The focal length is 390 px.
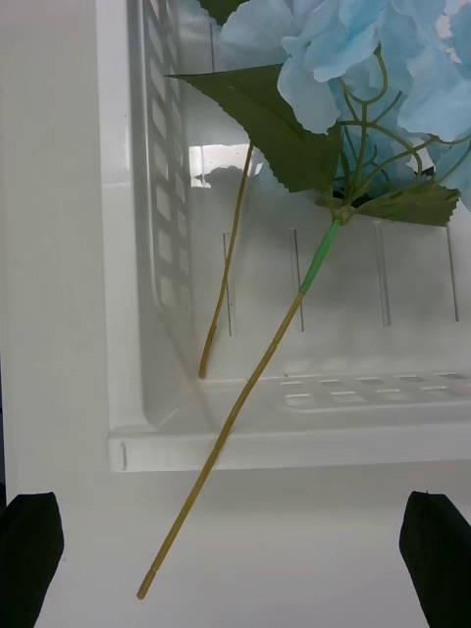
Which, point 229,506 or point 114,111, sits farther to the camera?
point 229,506

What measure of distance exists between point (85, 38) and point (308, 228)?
23.6 cm

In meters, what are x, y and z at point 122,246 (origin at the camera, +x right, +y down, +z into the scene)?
(-0.052, -0.031, 0.179)

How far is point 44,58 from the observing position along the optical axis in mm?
305

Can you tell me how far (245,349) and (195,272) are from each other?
0.066 metres

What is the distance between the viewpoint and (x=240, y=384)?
266 mm

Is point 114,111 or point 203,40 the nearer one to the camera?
point 114,111

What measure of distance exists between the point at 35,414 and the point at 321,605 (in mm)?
244

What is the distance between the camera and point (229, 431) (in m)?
0.161

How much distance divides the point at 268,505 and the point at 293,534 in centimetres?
2.6

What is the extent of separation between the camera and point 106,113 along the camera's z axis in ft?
0.606

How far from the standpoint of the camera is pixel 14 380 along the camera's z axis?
28.7cm

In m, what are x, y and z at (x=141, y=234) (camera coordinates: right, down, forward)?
(-0.044, -0.039, 0.186)

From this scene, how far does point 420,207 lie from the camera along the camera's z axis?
251 millimetres

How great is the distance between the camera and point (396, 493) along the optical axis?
26.5 centimetres

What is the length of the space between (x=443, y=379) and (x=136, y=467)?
19.0 cm

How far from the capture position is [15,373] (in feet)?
0.941

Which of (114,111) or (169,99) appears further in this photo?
(169,99)

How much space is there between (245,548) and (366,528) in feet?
0.279

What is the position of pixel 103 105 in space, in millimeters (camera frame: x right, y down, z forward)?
(-63, -101, 185)

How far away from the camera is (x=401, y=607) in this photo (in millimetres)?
259
